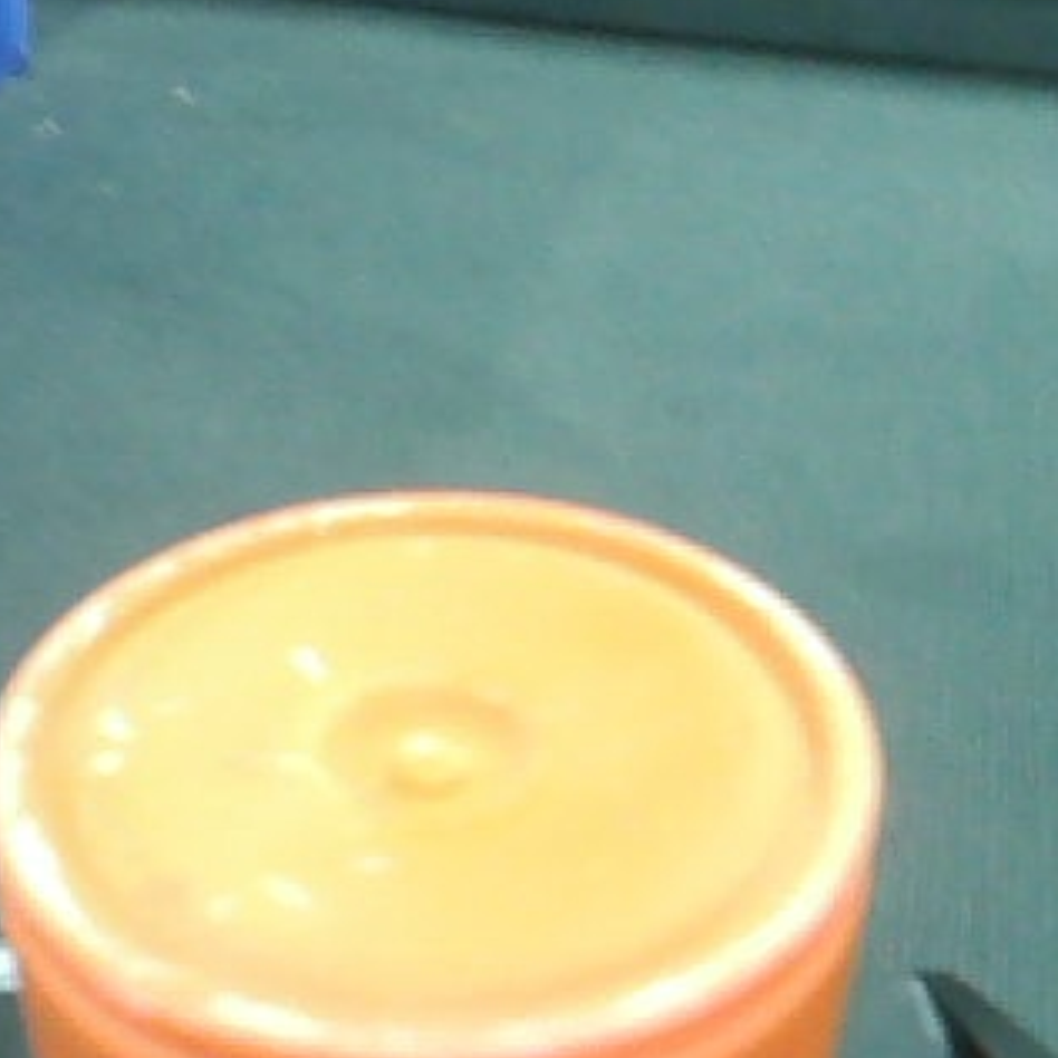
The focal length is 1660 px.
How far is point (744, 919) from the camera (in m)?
0.070
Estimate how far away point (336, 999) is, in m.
0.067
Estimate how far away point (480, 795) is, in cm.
7.7
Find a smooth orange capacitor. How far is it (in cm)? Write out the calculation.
Pixel: (436, 828)
Endpoints: (25, 996), (845, 996)
Size in pixels = 845 - 25 = 820 px
Physical size: about 3.6 cm
Distance from the camera = focal length * physical size / size in pixels = 1660 * 3.6 / 820 = 7.3 cm
